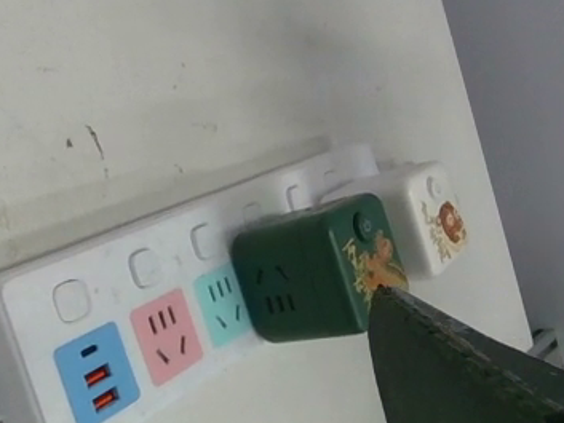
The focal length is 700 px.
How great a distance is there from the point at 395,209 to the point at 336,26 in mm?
209

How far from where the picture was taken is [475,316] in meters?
0.591

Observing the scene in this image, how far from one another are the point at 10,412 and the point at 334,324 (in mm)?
145

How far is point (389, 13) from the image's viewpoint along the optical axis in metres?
0.611

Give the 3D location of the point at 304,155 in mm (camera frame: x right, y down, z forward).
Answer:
(12, -36, 460)

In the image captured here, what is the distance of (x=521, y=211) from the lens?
77.6 cm

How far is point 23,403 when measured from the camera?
0.800 ft

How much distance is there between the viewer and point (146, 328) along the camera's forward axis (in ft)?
0.949

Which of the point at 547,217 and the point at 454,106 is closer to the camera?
the point at 454,106

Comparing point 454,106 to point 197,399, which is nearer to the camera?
point 197,399

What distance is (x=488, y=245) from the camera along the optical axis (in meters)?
0.648

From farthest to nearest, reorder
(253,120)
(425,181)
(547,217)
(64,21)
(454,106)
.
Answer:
(547,217), (454,106), (253,120), (425,181), (64,21)

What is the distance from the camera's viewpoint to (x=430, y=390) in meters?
0.117

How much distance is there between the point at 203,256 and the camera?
0.327 metres

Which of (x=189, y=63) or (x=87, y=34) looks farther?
(x=189, y=63)

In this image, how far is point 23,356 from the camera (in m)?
0.241

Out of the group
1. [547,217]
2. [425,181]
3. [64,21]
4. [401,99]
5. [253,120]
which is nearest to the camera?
[64,21]

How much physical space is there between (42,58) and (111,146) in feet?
0.174

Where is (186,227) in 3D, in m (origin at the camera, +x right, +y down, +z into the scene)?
(-0.046, 0.007, 0.323)

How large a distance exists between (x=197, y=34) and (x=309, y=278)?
171 millimetres

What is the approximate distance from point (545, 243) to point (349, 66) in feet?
1.159

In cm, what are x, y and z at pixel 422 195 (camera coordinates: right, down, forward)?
(7.2, -0.8, 38.0)

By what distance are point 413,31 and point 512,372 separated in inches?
22.56
